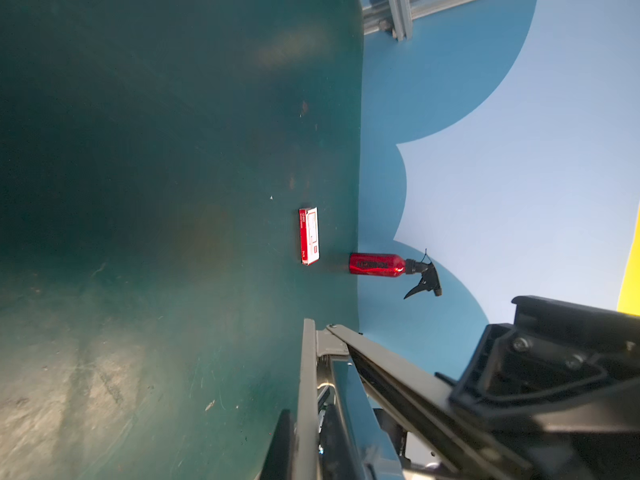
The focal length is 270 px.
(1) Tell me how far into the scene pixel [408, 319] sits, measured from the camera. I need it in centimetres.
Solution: Estimated at 68.2 cm.
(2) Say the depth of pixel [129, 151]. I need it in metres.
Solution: It's roughly 0.167 m from the lens.
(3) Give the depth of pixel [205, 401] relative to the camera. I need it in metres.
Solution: Estimated at 0.222 m.
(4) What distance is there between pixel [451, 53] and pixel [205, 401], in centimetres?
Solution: About 72.7 cm.
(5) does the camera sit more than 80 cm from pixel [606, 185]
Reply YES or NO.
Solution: NO.
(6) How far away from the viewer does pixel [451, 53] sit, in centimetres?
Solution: About 61.0 cm.
